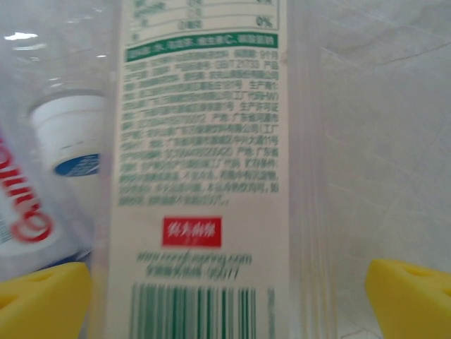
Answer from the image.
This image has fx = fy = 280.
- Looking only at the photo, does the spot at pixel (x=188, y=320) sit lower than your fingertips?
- yes
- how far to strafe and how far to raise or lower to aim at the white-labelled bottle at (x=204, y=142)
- 0.5 cm to the left / 5.2 cm up
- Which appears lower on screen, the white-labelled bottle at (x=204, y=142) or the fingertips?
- the fingertips
